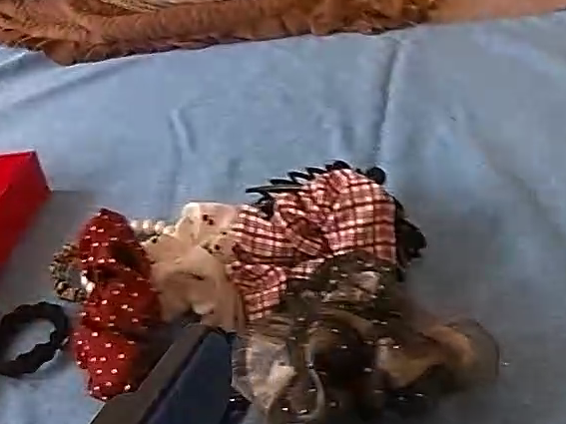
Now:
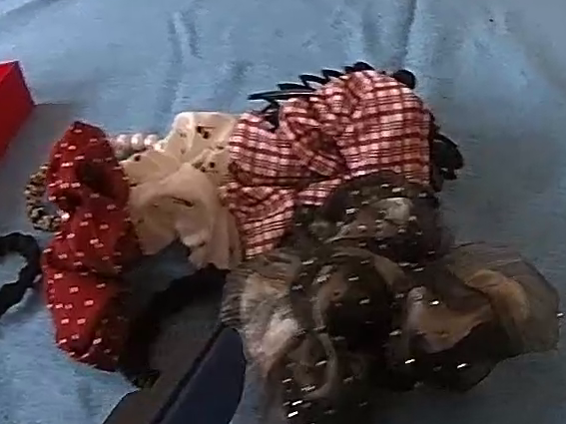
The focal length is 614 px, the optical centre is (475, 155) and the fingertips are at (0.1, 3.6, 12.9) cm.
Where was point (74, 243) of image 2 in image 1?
[107, 309]
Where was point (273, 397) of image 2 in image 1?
out of view
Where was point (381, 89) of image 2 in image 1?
[356, 185]
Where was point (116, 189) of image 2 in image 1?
[141, 265]
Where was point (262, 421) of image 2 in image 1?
out of view
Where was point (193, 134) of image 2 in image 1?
[199, 221]
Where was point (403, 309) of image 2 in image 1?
[373, 353]
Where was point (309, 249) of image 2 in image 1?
[300, 311]
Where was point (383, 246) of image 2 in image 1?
[359, 308]
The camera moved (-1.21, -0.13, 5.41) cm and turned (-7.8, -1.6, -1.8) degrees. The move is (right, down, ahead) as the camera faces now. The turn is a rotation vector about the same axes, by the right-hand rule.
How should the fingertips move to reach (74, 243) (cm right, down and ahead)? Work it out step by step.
In image 1: (107, 309)
Lens distortion: large, but it has little effect on this depth
With the camera's turn undone = (107, 309) rotated by (7.8, 1.6, 1.8) degrees = (135, 210)
Disparity in x = 135 - 74 = 61 px
Pixels from centre = 135 - 475 = -340 px
Depth = (focal length * move right - pixels from centre * move ahead) / disparity = (614 * (-1.21) - (-340) * 5.41) / 61 = (-742.94 - (-1839.4)) / 61 = 1096.46 / 61 = 18.0 cm
Right of the camera: about -14.1 cm
Down from the camera: about 3.1 cm
From the fingertips = (right, down, depth) - fingertips = (-14.1, 3.1, 18.0) - (0.1, 3.6, 12.9) = (-14.2, -0.5, 5.1) cm
Between the fingers? no
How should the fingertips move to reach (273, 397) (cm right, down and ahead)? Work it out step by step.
In image 1: out of view, so can't triangulate
Estimated depth: about 16.6 cm
Right of the camera: about -6.0 cm
Down from the camera: about 7.2 cm
From the fingertips = (right, down, depth) - fingertips = (-6.0, 7.2, 16.6) - (0.1, 3.6, 12.9) = (-6.1, 3.6, 3.7) cm
Between the fingers? no
